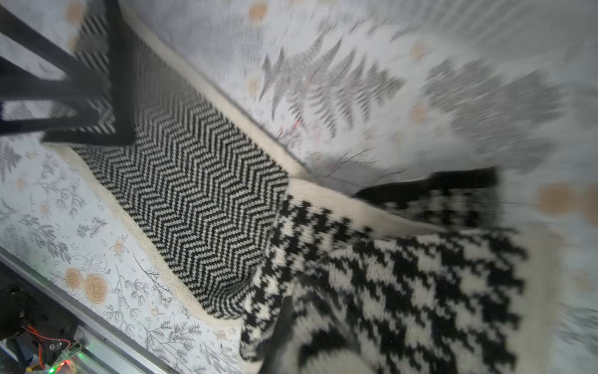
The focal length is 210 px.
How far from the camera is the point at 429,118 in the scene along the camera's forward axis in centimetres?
21.0

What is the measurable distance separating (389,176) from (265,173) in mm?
135

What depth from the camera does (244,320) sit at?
0.23 metres

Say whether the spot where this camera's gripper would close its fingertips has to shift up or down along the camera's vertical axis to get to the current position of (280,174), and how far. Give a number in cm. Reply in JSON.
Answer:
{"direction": "up", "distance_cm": 6.4}

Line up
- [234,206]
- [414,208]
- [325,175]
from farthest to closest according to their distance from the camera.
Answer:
1. [234,206]
2. [325,175]
3. [414,208]

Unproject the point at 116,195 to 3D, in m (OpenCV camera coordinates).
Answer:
(-0.241, 0.011, 0.281)

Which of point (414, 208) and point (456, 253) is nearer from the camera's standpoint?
point (456, 253)

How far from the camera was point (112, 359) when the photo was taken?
28.6 cm

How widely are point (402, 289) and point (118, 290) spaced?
0.35m

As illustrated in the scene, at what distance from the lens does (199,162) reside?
25.9 cm

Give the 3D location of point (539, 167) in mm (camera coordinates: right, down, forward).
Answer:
(226, -17, 194)

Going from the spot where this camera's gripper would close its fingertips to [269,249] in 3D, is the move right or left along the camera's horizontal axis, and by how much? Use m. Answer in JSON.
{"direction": "left", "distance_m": 0.029}

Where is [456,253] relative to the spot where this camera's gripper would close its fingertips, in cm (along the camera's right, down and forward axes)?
(9.7, -1.3, 3.2)

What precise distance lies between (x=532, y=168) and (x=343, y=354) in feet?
0.82

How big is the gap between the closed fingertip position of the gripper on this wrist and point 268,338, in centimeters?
14.4

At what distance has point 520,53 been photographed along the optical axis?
195 mm

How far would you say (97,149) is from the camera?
0.936 ft

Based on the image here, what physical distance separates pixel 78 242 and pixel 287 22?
38.9cm

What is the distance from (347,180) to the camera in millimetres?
226

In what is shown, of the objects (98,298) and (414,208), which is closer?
(414,208)

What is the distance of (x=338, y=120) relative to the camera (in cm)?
22.7

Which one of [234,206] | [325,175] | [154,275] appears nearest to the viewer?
[325,175]

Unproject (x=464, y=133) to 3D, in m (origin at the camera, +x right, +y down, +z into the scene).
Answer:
(0.165, -0.048, 0.205)

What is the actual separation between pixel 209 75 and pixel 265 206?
162mm

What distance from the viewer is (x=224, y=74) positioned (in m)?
0.25

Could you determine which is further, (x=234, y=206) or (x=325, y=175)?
(x=234, y=206)

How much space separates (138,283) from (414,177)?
360 millimetres
